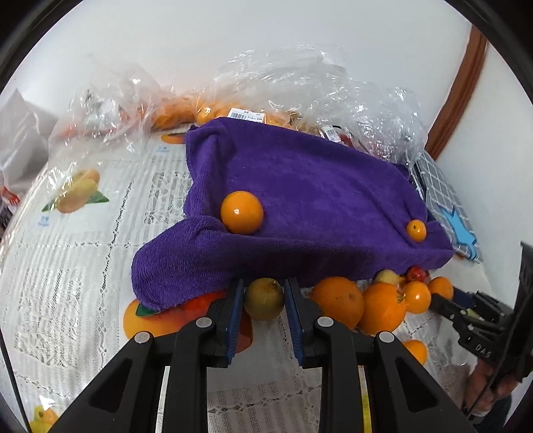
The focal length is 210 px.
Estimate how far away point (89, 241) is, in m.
0.123
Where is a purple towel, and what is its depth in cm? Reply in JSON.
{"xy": [299, 193], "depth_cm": 22.5}
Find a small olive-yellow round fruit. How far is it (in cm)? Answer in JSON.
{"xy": [263, 299], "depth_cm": 11.1}
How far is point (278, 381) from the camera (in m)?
0.101
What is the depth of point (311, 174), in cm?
26.3
